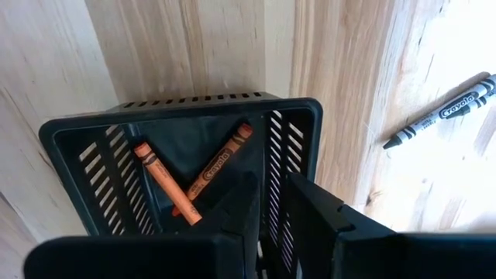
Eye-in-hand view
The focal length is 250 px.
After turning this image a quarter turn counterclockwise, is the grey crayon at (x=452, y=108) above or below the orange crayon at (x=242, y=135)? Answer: Above
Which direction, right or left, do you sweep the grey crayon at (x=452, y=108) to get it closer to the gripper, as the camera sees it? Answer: Left
